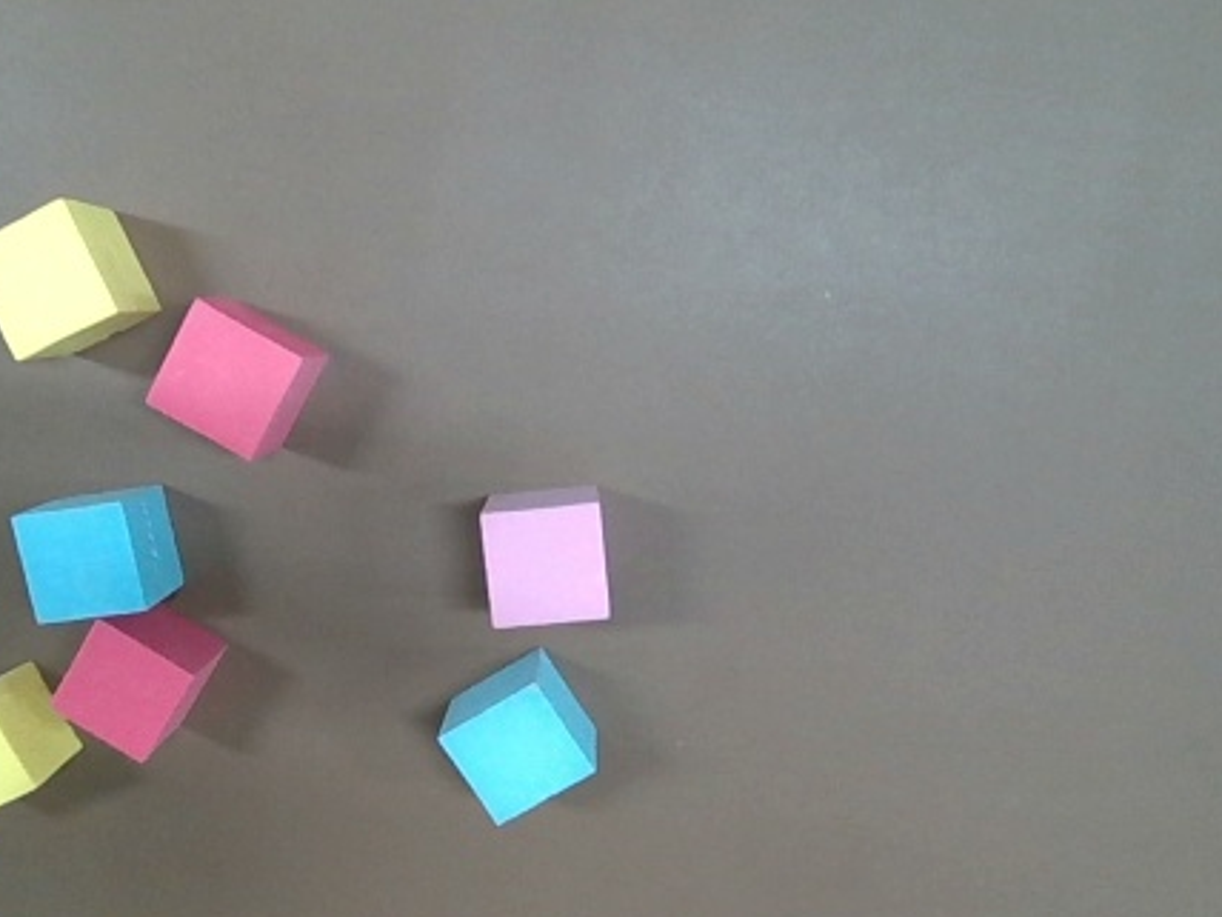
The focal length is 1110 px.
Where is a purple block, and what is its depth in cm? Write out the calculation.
Pixel: (541, 538)
Endpoints: (538, 494), (551, 624)
Size in the image = sqrt((551 - 538)^2 + (624 - 494)^2) = 131 px
Real size: about 6.6 cm
Distance from the camera = focal length * real size / size in the image = 1110 * 6.6 / 131 = 55.9 cm
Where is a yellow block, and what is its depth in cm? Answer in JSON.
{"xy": [58, 275], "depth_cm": 53.7}
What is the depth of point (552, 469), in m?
0.600
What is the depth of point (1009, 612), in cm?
59.8
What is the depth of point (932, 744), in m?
0.618
